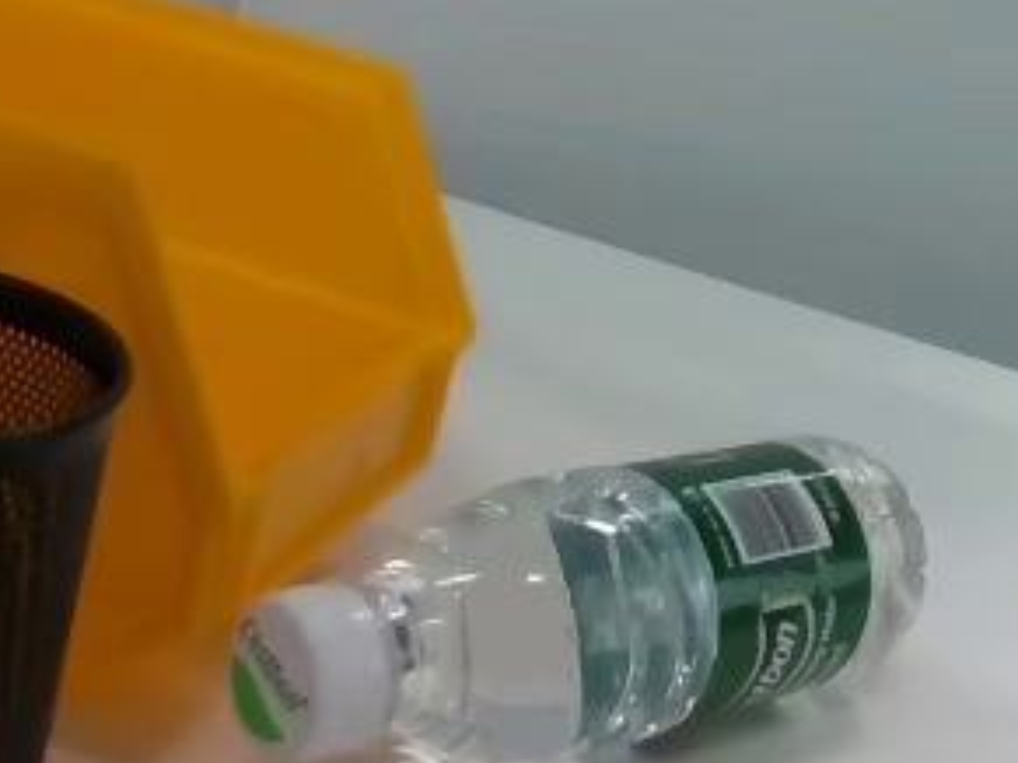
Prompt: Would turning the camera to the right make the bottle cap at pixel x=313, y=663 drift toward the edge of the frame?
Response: yes

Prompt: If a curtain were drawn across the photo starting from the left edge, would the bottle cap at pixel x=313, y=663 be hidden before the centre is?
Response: yes

